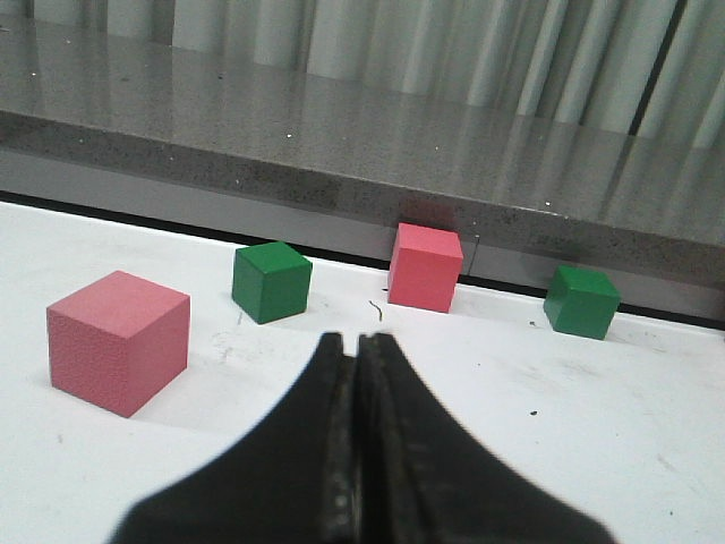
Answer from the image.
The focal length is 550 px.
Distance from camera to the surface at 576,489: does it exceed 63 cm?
No.
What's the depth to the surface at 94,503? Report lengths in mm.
Depth: 288 mm.
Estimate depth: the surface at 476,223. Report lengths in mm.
567 mm or so.
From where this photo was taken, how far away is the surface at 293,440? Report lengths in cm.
I'd say 7.5 cm.
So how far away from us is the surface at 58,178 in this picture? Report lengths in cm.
It's about 58.2 cm away.
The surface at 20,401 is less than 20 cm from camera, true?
No.
